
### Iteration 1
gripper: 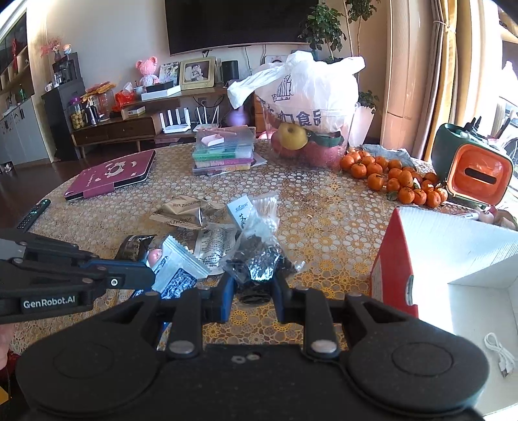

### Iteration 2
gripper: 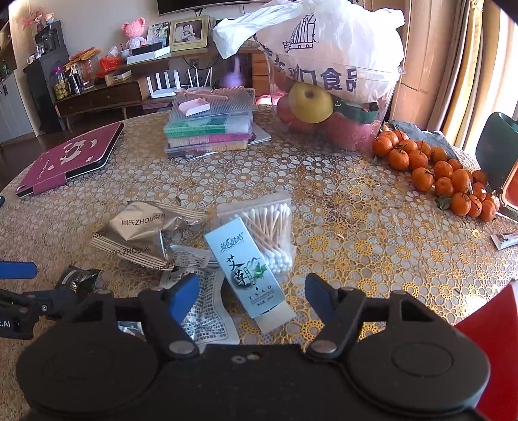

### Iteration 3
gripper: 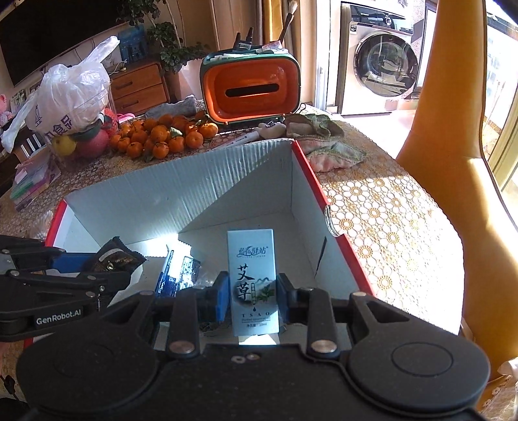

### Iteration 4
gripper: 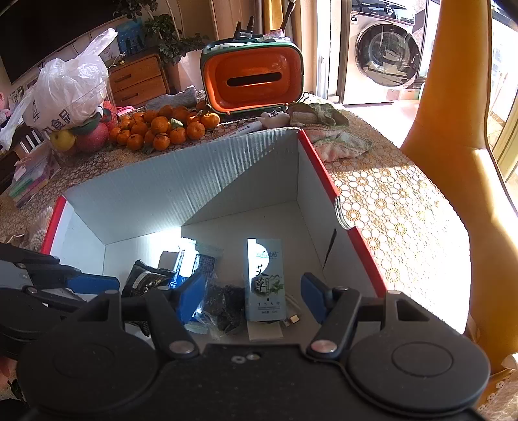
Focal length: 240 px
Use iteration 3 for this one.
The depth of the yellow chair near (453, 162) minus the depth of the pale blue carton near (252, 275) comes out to 9.0 inches.
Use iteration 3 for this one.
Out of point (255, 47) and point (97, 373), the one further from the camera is point (255, 47).
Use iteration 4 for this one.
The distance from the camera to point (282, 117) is 15.7 inches.
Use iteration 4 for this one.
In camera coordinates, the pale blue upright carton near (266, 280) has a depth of 7.6 inches.
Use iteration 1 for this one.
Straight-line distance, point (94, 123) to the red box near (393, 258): 103.1 inches.
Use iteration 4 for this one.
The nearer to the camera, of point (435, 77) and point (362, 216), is point (362, 216).
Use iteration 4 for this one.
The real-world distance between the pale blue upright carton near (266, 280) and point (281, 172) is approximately 4.9 inches.
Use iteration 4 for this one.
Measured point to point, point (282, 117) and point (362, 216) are 9.0 inches apart.
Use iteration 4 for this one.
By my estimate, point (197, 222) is 11.8 inches from the camera.
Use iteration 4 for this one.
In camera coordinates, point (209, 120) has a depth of 16.6 inches.
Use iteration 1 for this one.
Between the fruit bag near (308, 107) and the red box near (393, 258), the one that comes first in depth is the red box.
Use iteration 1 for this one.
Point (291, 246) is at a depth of 13.4 inches.
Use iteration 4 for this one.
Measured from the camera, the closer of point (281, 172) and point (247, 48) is point (281, 172).
